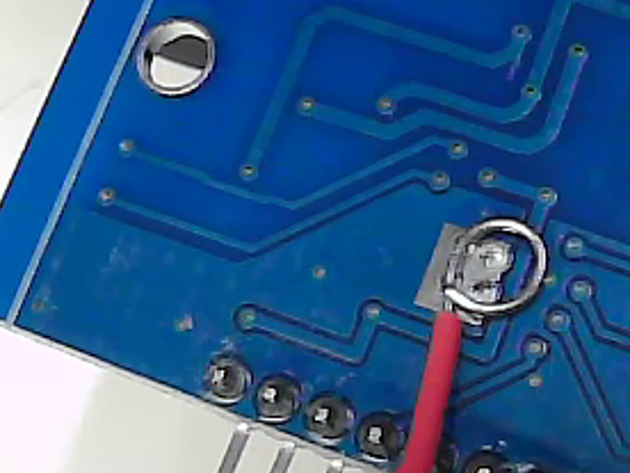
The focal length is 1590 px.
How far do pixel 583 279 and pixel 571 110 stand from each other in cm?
1.8

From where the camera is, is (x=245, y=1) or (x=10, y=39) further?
(x=10, y=39)

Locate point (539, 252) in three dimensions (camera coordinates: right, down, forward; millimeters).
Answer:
(22, 1, 152)

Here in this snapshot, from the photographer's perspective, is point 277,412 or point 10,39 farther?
point 10,39

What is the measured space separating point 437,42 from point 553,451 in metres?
0.04

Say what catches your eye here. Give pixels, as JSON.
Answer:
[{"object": "ring terminal", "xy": [498, 268]}]

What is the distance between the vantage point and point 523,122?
15.7 cm

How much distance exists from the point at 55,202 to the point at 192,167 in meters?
0.01

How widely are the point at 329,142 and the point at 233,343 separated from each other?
23 millimetres

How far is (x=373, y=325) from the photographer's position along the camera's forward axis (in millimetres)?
155

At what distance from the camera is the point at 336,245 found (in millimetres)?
158

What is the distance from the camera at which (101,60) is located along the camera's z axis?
0.550 ft

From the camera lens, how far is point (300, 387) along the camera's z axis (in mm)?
155

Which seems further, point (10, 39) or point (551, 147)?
point (10, 39)

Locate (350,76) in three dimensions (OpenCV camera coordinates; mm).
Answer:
(4, -16, 162)

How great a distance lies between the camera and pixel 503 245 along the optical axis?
0.15m

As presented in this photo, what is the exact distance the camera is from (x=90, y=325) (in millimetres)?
160

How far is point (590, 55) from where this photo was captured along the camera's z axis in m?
0.16
